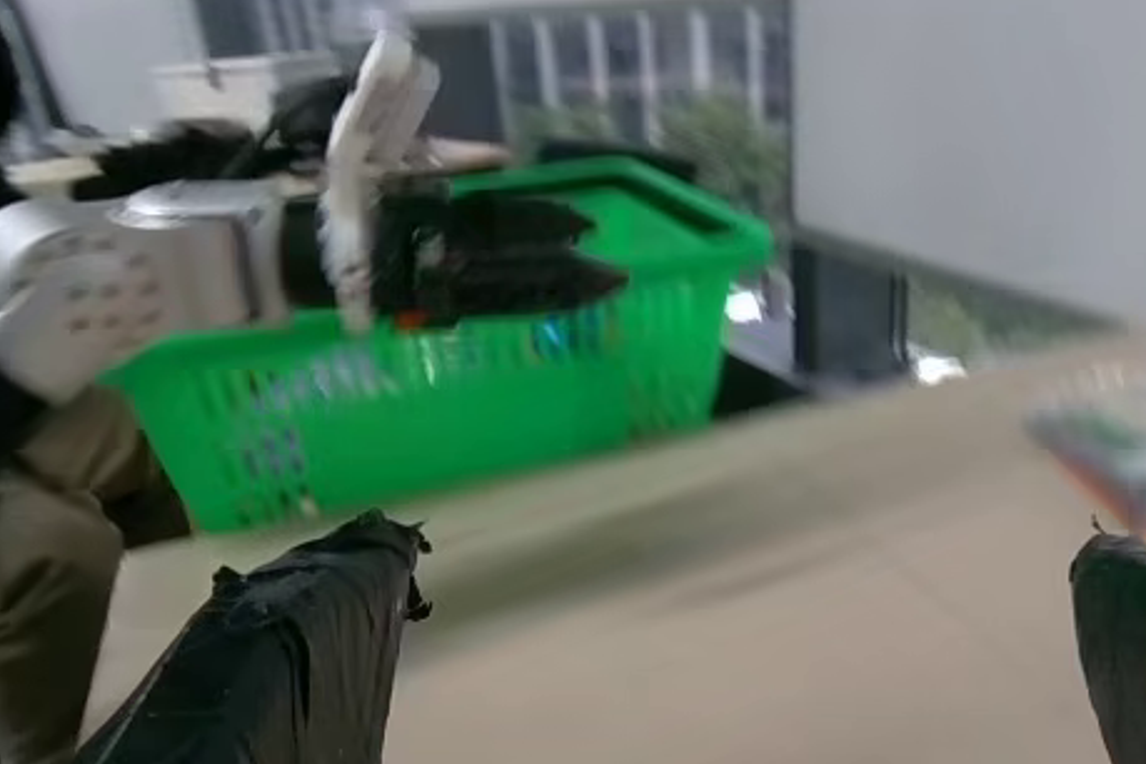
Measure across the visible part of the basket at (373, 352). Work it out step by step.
Physical size ≈ 33.9 cm
Edges: (138, 409), (767, 259)
Size in pixels = √((767 − 138)² + (409 − 259)²) = 647 px
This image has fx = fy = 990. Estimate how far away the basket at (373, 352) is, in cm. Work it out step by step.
Distance = focal length × physical size / size in pixels = 990 × 33.9 / 647 = 51.9 cm
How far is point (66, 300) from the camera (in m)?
0.342
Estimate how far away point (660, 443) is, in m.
0.600
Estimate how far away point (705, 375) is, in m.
0.588
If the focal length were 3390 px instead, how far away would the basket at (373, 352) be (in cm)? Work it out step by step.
Distance = focal length × physical size / size in pixels = 3390 × 33.9 / 647 = 177.6 cm
